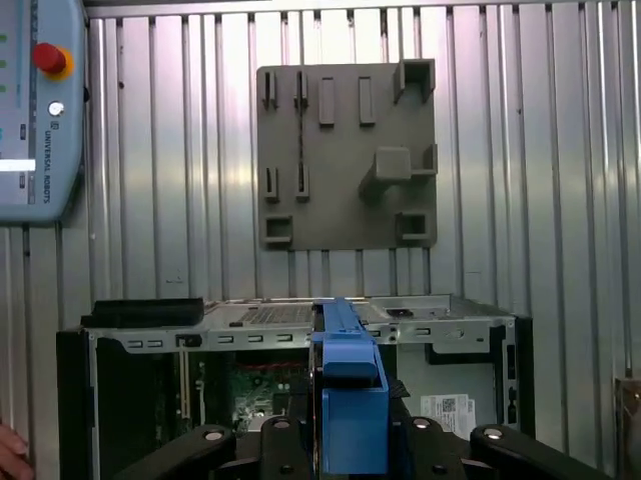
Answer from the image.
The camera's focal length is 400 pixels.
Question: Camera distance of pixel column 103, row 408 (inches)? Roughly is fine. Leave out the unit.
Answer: 12

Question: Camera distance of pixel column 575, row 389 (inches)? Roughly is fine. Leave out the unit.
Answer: 19

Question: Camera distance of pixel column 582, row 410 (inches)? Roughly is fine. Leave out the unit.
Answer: 19

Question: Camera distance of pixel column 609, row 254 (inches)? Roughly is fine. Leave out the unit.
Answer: 19

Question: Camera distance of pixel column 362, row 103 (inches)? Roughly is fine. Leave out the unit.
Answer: 18

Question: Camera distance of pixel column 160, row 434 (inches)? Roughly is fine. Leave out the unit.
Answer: 18

